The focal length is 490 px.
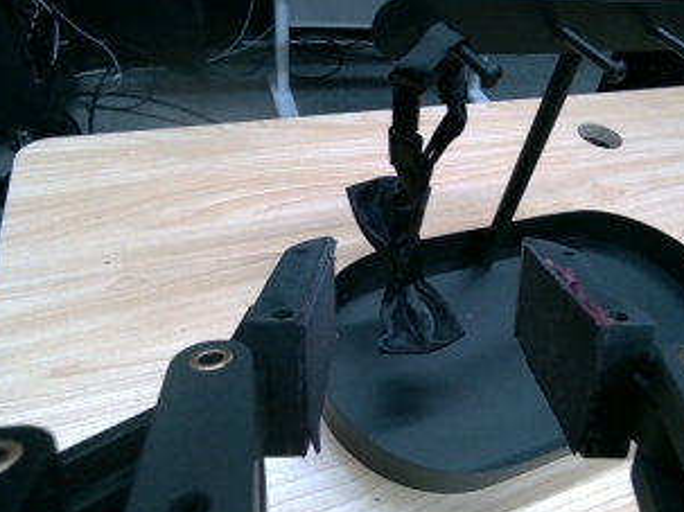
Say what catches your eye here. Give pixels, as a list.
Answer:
- black bow tie [400,256]

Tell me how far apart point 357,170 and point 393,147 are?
23.0cm

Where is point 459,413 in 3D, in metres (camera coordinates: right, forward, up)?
(0.068, 0.277, -0.091)

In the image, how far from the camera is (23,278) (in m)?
0.325

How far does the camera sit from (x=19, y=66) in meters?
1.280

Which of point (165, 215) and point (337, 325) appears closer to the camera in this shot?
point (337, 325)

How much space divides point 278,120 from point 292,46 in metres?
1.668

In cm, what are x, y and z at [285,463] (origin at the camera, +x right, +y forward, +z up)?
(-2.8, 25.6, -10.7)

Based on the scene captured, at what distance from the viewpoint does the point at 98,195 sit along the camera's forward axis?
15.10 inches

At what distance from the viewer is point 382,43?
0.183m

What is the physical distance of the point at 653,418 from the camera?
0.065 m

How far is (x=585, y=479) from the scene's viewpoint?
0.845 feet

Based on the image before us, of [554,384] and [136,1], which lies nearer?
[554,384]

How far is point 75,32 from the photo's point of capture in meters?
1.607

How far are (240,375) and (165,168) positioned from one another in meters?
0.379

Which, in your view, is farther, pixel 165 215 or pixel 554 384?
pixel 165 215

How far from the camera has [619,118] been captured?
539 mm

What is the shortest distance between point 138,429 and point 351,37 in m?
2.146
